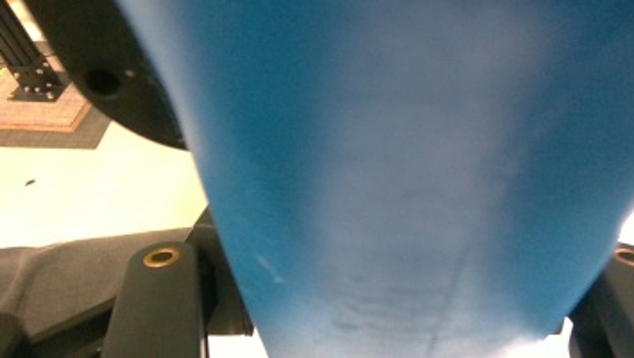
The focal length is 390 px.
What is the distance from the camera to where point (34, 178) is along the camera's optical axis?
116.7cm

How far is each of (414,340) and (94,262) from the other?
15.14 inches

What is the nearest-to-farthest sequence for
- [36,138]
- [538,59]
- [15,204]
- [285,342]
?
1. [538,59]
2. [285,342]
3. [15,204]
4. [36,138]

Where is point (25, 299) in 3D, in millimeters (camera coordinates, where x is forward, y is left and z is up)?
(344, 248, -103)

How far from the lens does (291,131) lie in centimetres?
4.2

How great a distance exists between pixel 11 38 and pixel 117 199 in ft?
2.576

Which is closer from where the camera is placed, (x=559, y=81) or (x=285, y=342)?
(x=559, y=81)

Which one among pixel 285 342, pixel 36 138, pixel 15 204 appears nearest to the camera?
pixel 285 342

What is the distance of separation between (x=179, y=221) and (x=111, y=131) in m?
0.466

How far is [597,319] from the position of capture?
0.066 meters

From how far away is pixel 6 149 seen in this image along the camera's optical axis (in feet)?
4.084

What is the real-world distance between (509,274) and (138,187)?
122.0cm

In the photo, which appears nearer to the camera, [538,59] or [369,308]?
[538,59]

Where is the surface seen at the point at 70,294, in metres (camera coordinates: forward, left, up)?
(0.350, 0.214, -0.100)

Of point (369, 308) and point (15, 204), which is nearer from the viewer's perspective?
point (369, 308)

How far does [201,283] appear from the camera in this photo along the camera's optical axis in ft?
0.241

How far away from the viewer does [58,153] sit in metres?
1.235

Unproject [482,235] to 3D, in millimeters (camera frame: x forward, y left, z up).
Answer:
(51, -22, -7)

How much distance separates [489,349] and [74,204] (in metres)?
1.245

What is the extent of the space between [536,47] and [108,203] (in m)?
1.234

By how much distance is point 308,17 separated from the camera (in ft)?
0.109

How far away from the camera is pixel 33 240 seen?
1.027 metres

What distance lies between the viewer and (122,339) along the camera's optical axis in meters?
0.059
